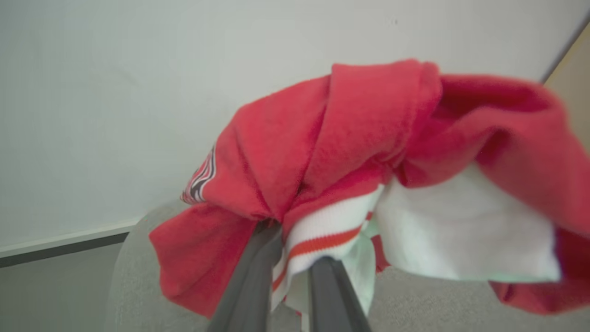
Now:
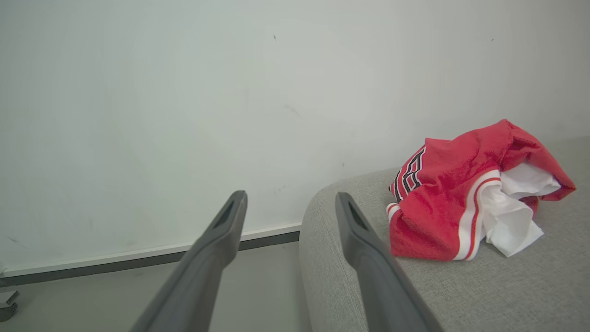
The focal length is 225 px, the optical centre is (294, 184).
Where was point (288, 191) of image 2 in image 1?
[172, 185]
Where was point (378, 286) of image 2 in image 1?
on the gripper
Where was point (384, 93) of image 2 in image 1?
[299, 71]
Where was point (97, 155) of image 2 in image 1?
out of view
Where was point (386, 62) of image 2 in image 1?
[304, 28]
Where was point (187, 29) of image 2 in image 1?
out of view
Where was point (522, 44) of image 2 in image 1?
[467, 35]
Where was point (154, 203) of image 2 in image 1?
out of view
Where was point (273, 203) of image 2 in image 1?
[152, 198]
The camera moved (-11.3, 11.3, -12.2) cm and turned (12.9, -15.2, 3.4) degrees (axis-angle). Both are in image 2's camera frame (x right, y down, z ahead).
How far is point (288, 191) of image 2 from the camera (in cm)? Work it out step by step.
Match in image 1: (172, 185)
Lens distortion: small
With the camera's turn undone = (172, 185) rotated by (-12.9, 15.2, -3.4) degrees = (241, 239)
Disparity in y = 239 - 191 = 48 px
Pixels from centre = 239 - 184 = 55 px
Depth = (focal length * move down - pixels from centre * move ahead) / disparity = (225 * 11.3 - 55 * (-12.2)) / 48 = (2542.5 - (-671)) / 48 = 3213.5 / 48 = 66.9 cm
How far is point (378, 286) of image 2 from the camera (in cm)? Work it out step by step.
Match in image 1: it moves with the camera, so can't triangulate
Estimated depth: about 6.6 cm
